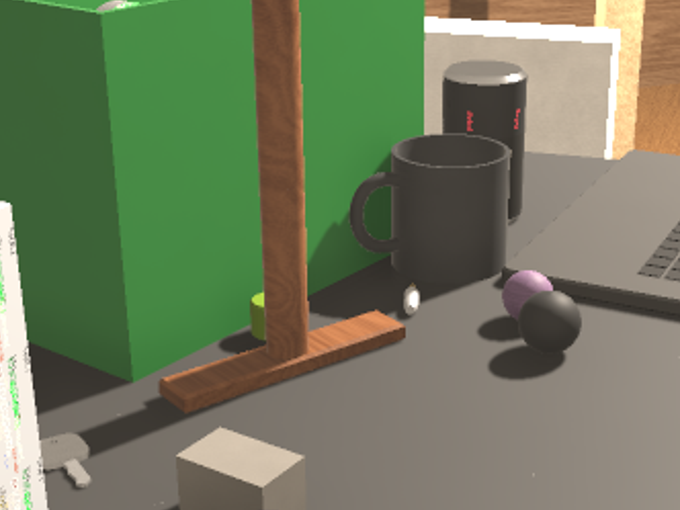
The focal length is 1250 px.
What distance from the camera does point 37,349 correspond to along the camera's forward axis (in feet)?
2.625

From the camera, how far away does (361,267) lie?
914 mm

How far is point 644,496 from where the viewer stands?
0.625m

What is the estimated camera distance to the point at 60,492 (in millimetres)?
643

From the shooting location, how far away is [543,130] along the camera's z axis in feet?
6.755

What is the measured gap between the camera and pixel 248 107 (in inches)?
30.73

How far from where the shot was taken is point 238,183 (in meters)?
0.789

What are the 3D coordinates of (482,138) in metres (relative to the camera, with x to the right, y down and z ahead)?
(0.106, -0.087, 0.921)

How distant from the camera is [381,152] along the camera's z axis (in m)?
0.903

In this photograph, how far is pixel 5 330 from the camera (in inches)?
20.86

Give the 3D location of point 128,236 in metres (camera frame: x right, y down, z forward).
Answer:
(-0.121, -0.011, 0.725)

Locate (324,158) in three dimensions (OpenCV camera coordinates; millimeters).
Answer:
(-10, -66, 852)
